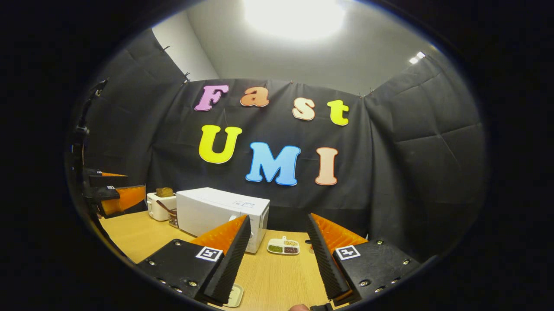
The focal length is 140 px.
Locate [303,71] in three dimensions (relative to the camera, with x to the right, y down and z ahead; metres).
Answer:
(0.461, -1.788, 1.993)

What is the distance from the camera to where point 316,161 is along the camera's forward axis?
0.934 metres

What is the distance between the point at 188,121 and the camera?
974 mm

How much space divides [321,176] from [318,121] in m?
0.478

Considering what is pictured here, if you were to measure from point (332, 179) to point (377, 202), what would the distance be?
14.81 inches

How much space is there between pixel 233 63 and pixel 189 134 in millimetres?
2150

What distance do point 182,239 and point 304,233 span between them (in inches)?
26.98

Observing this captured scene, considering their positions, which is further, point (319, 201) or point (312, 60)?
point (312, 60)

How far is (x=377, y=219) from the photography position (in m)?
0.623

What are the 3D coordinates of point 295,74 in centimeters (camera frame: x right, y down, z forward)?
(33.1, -177.9, 210.6)

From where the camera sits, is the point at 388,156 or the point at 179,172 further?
the point at 179,172

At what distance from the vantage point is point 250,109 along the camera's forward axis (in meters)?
1.024

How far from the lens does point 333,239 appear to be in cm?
8.8

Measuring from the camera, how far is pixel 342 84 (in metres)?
2.036

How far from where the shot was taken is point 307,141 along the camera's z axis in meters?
0.969

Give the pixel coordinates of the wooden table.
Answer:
[272, 276]

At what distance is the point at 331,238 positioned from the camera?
91 mm

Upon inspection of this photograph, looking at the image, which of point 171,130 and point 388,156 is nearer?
point 388,156
